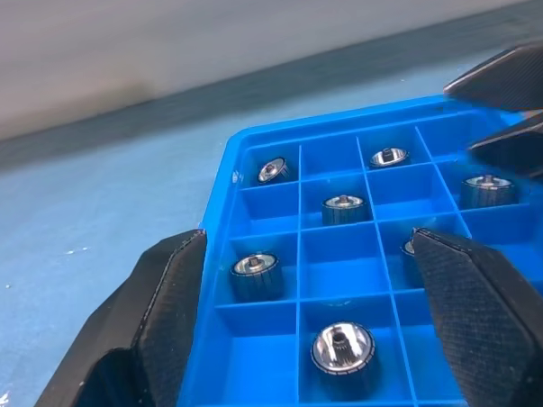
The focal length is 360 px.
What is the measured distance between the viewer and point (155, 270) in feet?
0.243

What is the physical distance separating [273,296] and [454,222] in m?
0.121

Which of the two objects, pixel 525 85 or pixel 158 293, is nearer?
pixel 158 293

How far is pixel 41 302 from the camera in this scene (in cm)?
30.7

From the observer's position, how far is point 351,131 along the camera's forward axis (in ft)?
0.934

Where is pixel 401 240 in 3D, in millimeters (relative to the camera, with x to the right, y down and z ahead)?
(83, 24, 223)

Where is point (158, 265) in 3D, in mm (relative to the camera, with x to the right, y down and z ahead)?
(-24, 14, 76)

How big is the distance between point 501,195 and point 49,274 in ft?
1.266

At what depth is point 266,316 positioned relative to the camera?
0.652 feet

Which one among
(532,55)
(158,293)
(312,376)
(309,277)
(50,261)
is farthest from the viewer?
(50,261)

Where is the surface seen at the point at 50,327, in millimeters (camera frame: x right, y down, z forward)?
(-181, 102, 283)

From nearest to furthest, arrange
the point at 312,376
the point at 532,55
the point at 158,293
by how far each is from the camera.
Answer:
the point at 158,293 → the point at 532,55 → the point at 312,376

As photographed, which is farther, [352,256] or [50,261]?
[50,261]

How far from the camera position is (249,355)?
0.202 m

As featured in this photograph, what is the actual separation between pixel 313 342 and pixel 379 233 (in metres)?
0.082

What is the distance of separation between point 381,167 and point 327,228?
77 millimetres

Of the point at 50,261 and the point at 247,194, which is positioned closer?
the point at 247,194

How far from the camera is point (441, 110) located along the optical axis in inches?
10.69

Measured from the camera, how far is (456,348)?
0.079 metres

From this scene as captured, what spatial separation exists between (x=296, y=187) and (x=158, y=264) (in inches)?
7.65

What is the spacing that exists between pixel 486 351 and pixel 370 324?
5.19 inches

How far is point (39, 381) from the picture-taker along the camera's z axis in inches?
9.70

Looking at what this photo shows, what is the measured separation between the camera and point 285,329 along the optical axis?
204mm
